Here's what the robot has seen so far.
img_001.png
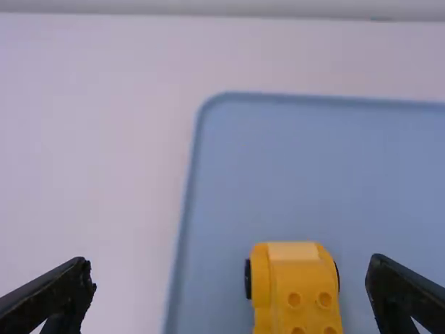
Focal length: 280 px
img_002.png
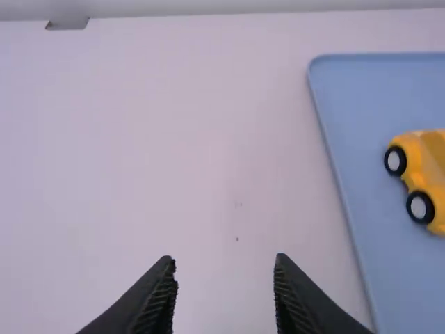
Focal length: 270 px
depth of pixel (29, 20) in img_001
37.5 centimetres
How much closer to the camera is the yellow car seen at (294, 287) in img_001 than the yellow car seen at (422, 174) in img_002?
8.1 centimetres
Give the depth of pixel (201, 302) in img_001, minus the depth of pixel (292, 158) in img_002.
-7.4 centimetres
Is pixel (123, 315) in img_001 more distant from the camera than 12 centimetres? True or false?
true
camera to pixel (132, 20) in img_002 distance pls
43.9 centimetres
